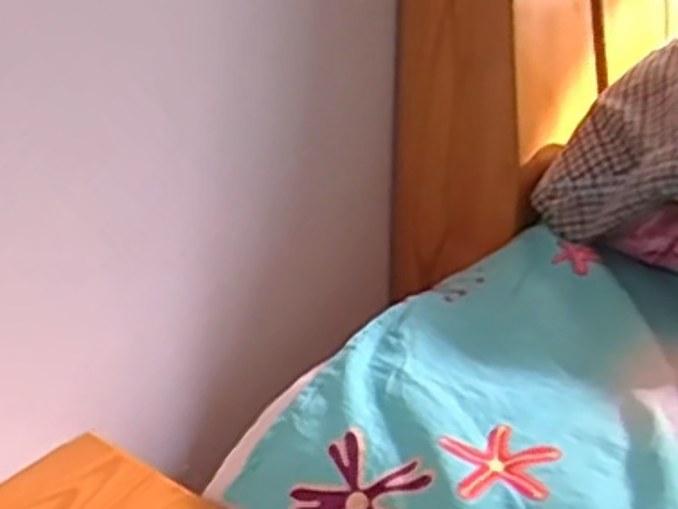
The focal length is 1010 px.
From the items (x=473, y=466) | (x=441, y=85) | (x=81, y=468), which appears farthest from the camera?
(x=441, y=85)

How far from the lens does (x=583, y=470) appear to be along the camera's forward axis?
59.4 cm

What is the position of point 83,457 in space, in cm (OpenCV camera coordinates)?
(-17.9, 14.2, 69.0)

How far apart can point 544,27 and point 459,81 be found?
0.356 feet

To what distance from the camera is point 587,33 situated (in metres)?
0.898

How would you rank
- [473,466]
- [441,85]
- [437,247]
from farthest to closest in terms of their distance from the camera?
[437,247] → [441,85] → [473,466]

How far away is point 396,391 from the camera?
664 mm

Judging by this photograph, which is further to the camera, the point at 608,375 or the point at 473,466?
the point at 608,375

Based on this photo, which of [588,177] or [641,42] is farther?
[641,42]

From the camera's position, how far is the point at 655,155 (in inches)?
29.91

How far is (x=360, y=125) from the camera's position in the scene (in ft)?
2.965

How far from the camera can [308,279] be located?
37.77 inches

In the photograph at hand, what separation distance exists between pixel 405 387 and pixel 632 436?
14.3 centimetres

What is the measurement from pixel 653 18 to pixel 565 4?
0.439 ft

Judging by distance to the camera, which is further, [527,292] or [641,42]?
[641,42]

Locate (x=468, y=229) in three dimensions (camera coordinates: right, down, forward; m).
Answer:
(0.117, -0.023, 0.928)

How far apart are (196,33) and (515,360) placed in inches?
14.57

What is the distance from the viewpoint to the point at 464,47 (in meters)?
0.831

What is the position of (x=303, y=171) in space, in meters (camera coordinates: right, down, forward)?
(-0.033, -0.075, 0.910)

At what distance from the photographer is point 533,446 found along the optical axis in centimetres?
61.2

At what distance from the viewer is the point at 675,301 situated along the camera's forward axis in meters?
0.802

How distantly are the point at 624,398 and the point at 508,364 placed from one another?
8.1 cm

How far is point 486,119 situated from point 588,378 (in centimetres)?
25.2
